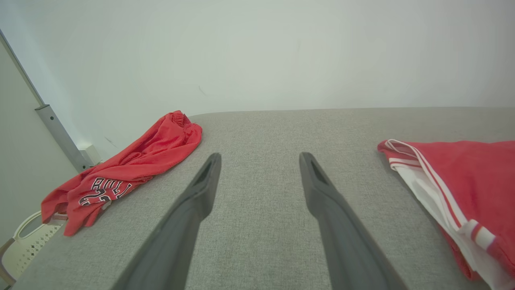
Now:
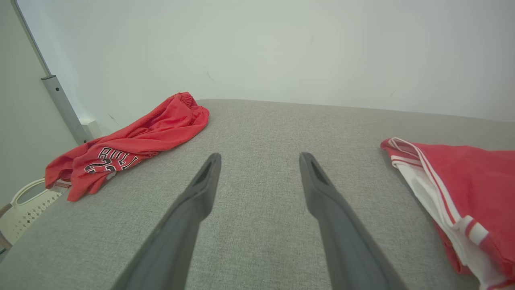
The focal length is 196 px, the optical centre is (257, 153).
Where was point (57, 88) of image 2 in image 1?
[51, 117]
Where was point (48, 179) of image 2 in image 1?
[45, 213]
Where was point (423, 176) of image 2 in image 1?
[423, 178]
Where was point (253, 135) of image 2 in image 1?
[247, 148]
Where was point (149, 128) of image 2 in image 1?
[142, 152]
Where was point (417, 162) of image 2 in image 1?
[416, 162]
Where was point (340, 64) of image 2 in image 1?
[330, 66]
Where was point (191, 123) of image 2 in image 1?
[184, 142]
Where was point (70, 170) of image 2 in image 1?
[65, 203]
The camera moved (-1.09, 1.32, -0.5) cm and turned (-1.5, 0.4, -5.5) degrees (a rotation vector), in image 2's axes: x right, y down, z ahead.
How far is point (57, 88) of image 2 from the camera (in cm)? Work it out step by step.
Same point in image 1: (51, 117)
Lens distortion: too large to triangulate
Estimated depth: about 67.6 cm
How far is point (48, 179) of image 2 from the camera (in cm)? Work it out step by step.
Same point in image 1: (45, 213)
Lens distortion: too large to triangulate
Estimated depth: about 27.4 cm
